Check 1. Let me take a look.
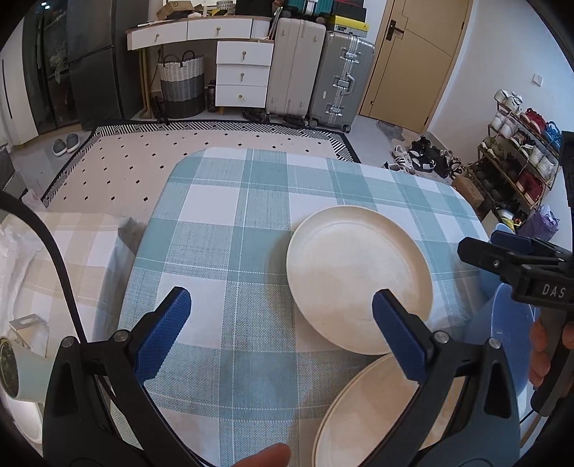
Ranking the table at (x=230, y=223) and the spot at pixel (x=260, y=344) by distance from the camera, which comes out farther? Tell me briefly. Farther: the table at (x=230, y=223)
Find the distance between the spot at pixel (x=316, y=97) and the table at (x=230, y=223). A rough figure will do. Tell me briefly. roughly 175cm
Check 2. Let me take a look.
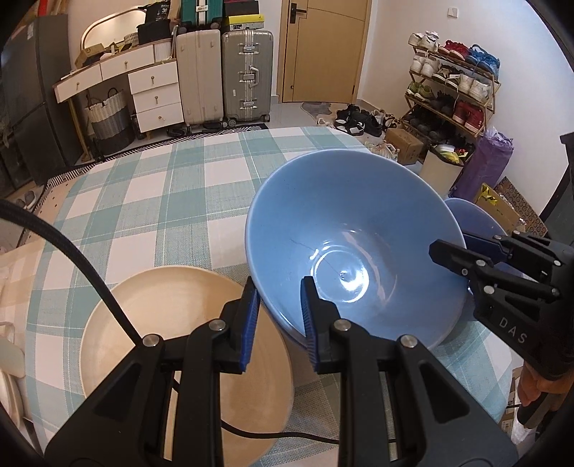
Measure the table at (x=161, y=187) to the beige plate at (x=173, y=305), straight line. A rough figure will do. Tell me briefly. Close to 28cm.
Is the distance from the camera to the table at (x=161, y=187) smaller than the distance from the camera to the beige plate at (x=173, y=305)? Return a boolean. false
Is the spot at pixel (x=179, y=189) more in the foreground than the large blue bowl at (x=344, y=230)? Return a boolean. false
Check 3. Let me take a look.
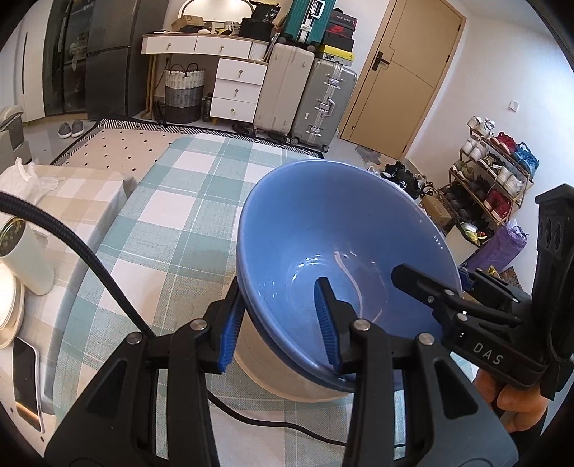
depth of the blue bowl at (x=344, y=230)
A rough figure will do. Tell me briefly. It's 20cm away.
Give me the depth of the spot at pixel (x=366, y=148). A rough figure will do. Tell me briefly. The depth is 289cm.
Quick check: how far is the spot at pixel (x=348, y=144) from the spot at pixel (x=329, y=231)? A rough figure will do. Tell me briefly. The distance is about 288cm.
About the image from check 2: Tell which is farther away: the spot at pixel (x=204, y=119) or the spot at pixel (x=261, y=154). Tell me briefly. I'd go with the spot at pixel (x=204, y=119).
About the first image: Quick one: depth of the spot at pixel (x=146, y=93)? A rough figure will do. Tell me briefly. 156cm, roughly.
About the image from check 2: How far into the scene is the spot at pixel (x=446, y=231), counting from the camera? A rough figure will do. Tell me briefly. Roughly 17cm.
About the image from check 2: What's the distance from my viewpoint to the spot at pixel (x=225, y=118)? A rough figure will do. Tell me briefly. I'd say 189cm.
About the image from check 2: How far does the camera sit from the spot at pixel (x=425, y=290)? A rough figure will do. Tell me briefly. It's about 17cm away.
